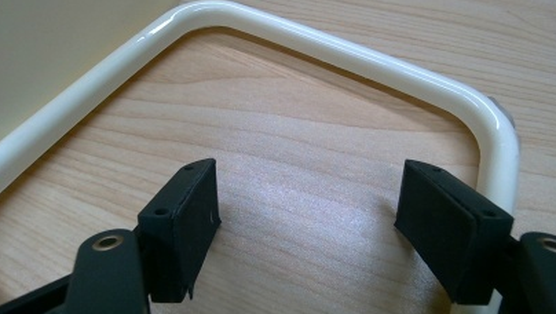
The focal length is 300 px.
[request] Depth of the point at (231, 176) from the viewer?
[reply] 0.115m
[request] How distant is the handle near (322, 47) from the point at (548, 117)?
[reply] 0.104m
